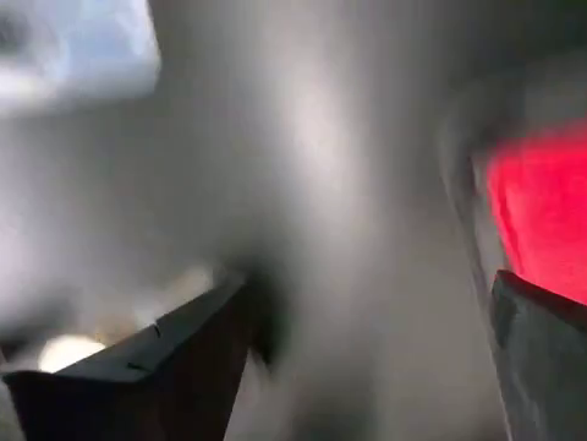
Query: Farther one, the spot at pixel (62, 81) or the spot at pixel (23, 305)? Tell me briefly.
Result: The spot at pixel (23, 305) sits farther back.
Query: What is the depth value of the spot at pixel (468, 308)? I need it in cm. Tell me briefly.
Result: The camera is 25.0 cm from the spot at pixel (468, 308).
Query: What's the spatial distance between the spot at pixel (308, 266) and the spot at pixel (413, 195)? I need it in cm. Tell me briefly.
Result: Approximately 8.8 cm.
